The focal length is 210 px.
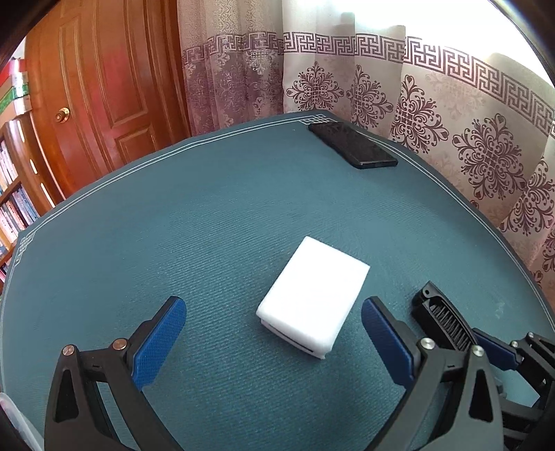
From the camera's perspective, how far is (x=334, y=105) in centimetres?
41.8

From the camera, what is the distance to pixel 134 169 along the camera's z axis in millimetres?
288

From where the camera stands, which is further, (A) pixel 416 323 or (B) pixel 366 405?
(A) pixel 416 323

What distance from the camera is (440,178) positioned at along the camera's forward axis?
24.1 cm

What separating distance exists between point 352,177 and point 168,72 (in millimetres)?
952

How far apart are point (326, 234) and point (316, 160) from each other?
0.427 feet

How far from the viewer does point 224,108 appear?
1.375 ft

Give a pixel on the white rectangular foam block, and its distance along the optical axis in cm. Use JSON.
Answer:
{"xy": [314, 295], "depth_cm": 11.2}

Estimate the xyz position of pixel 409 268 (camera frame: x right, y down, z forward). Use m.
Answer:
(0.112, 0.026, 0.149)

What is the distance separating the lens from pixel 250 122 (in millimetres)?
381

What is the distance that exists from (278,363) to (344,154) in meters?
0.26

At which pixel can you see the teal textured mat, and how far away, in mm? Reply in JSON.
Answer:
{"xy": [173, 226], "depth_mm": 191}

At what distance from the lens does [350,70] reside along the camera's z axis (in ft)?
1.04

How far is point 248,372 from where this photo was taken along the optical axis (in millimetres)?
108

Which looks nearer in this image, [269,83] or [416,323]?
[416,323]

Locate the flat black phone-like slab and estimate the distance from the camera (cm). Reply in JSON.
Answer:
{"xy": [352, 145], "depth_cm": 27.9}

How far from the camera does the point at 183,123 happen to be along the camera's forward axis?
2.760 ft

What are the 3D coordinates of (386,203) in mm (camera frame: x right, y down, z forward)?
(120, -36, 201)

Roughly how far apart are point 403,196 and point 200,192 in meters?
0.23

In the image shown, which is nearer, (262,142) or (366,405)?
(366,405)
